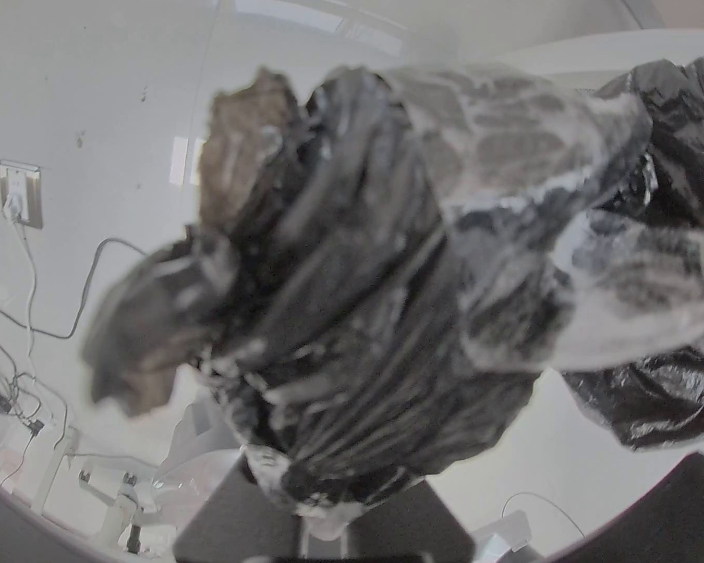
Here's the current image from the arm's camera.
camera-to-point at (126,260) distance: 14.3 inches
camera-to-point at (184,109) distance: 10.9 inches
camera-to-point at (192,61) distance: 9.6 inches
camera-to-point at (85,228) distance: 12.4 inches
camera-to-point at (470,57) distance: 12.7 inches
camera-to-point at (268,26) distance: 9.6 inches
depth to the point at (304,7): 9.5 inches
the point at (470,57) / the point at (268,26) distance: 12.3 inches
